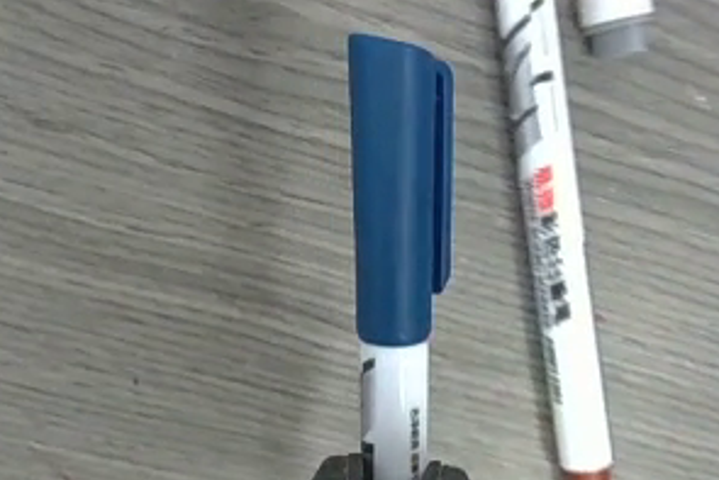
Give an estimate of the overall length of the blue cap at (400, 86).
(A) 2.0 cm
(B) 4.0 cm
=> (B) 4.0 cm
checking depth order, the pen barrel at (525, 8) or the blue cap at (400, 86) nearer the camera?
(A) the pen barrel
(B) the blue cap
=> (B) the blue cap
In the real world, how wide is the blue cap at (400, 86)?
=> 1.4 cm
